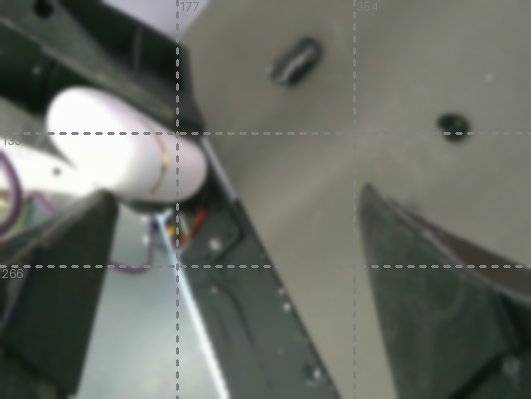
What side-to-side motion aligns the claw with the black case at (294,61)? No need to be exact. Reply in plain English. It comes to 6 centimeters to the right.
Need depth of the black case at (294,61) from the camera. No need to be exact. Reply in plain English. It's 54 centimeters away.
